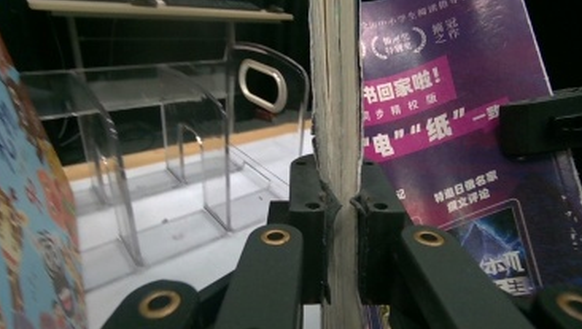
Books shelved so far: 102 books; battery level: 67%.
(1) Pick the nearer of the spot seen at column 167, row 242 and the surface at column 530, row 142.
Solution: the surface at column 530, row 142
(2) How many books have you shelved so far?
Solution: 102 books.
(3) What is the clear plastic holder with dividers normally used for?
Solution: It is normally used to keep items such as books or files upright and sorted.
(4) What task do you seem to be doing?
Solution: I seem to be gripping a book, perhaps to put it in the clear divided holder.
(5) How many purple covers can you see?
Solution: One.
